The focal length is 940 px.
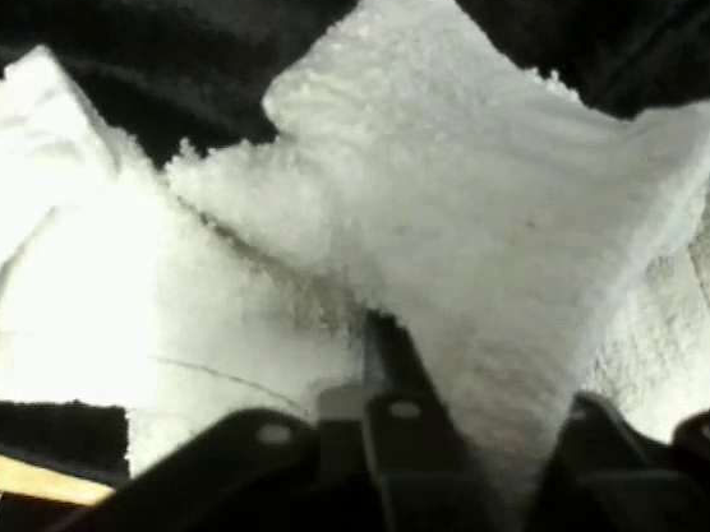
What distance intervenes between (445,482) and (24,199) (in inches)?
3.75

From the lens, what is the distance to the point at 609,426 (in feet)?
0.423

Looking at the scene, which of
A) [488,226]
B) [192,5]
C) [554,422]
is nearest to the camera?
[554,422]

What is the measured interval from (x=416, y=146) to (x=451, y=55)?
21mm

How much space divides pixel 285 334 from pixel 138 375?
2.7 cm

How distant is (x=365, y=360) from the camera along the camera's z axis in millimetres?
158

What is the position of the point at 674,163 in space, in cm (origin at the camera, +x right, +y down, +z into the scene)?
(5.0, -1.6, 15.3)

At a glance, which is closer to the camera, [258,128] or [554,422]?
[554,422]

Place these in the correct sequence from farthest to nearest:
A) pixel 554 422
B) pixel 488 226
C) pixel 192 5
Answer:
1. pixel 192 5
2. pixel 488 226
3. pixel 554 422

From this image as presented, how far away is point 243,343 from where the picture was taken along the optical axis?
0.162 metres

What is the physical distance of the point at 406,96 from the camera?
0.562 ft

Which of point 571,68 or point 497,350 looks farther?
point 571,68

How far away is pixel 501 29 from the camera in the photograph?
0.763 ft

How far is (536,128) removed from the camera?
166mm

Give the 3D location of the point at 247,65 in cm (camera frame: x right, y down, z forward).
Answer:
(-2.7, -5.0, 23.1)

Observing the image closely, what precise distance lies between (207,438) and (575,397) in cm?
5.2

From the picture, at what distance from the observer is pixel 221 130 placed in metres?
0.238

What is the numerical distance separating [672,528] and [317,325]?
77 mm

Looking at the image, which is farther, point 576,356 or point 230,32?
point 230,32

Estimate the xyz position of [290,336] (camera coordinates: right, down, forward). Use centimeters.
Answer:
(-1.1, 1.2, 16.3)

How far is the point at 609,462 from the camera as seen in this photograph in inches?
4.73

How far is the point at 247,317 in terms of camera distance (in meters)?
0.164
